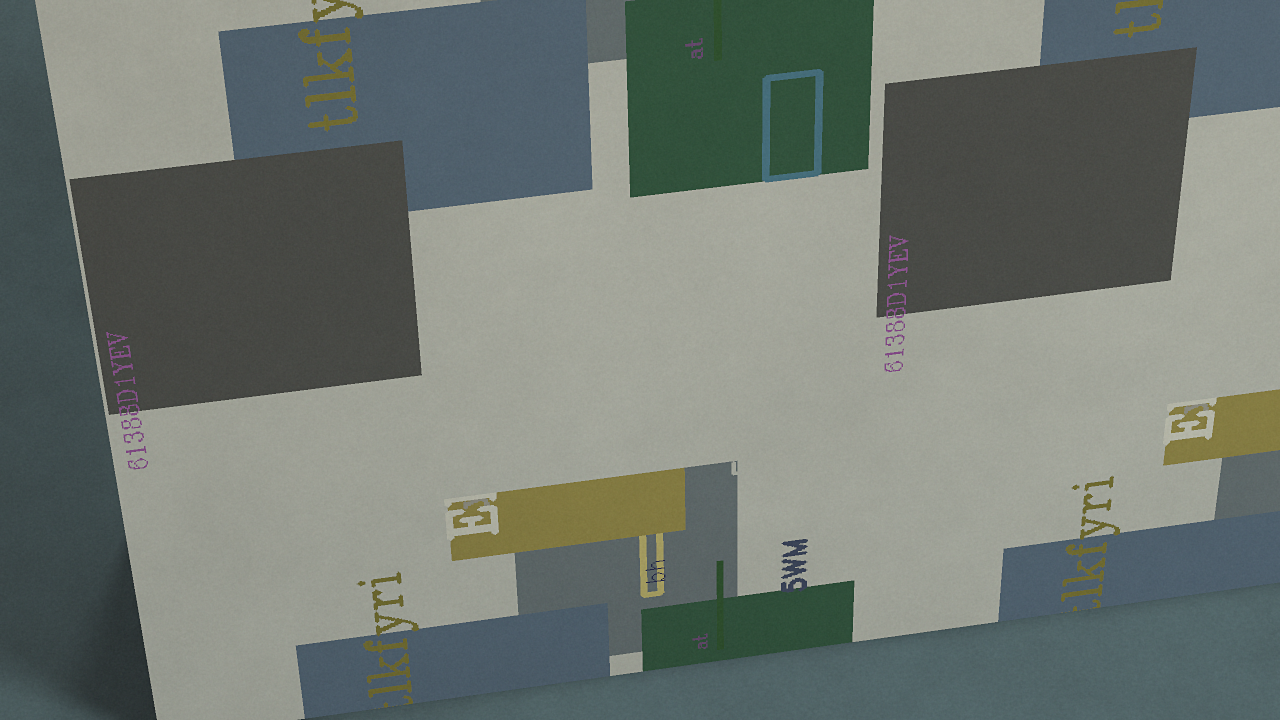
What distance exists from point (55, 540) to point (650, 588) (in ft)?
0.388

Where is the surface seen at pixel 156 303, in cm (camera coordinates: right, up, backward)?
(-7.4, 0.9, -47.3)

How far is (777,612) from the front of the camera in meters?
0.538

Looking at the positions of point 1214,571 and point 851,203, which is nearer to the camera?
point 851,203

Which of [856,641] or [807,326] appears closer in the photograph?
[807,326]

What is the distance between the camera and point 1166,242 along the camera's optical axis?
0.501 m

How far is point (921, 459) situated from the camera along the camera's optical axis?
0.521 metres

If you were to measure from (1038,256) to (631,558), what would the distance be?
0.285 feet

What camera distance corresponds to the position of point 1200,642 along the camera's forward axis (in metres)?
0.545

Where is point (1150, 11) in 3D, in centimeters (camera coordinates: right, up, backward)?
(7.8, 5.3, -47.1)

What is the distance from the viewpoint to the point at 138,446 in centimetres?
49.0

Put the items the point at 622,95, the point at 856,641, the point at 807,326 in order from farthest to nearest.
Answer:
1. the point at 856,641
2. the point at 807,326
3. the point at 622,95

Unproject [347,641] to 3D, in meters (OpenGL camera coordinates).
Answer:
(-0.050, -0.048, -0.524)

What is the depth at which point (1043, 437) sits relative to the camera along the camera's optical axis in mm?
523

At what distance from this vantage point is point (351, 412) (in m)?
0.493

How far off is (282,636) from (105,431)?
92 millimetres

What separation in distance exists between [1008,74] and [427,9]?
9.1 centimetres

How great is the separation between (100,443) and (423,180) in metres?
0.151

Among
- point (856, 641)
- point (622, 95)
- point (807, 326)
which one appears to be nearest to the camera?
point (622, 95)

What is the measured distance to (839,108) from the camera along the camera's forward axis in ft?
1.550

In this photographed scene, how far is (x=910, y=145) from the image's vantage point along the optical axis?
1.573 feet

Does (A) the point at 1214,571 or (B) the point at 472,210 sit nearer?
(B) the point at 472,210

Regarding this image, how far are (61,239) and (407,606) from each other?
0.530ft
